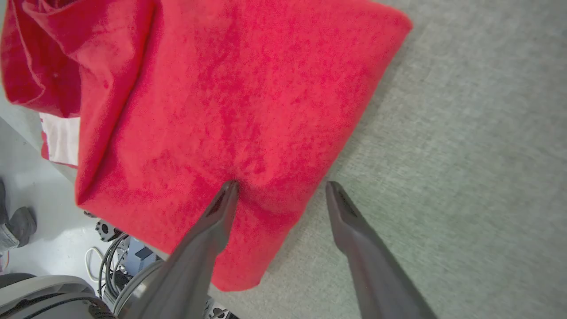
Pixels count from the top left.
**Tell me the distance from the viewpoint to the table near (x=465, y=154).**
9 cm

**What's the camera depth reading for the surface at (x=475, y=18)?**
8 cm

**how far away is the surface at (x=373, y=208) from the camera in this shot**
11 cm

